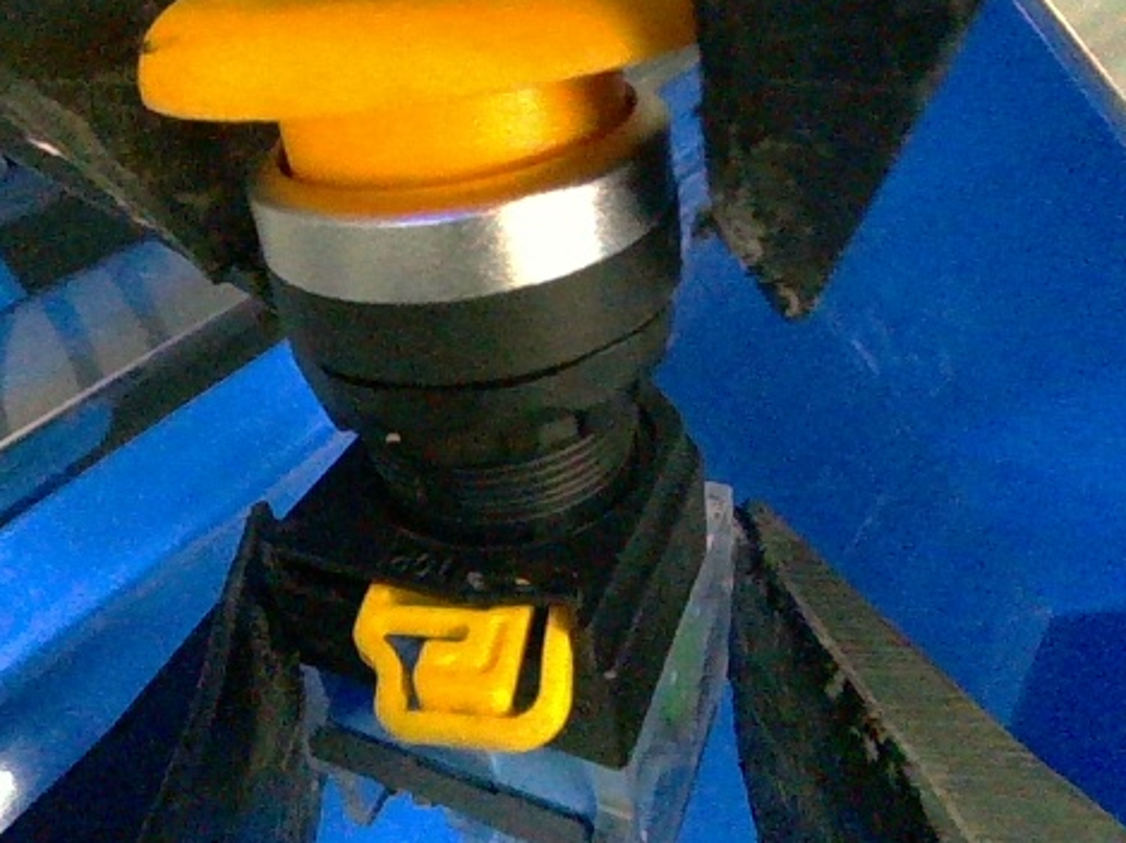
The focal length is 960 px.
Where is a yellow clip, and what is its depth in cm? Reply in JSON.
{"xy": [463, 657], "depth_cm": 7.0}
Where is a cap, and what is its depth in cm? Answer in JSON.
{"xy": [430, 10], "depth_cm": 5.5}
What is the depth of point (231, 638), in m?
0.075
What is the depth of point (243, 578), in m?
0.082
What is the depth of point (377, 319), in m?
0.065
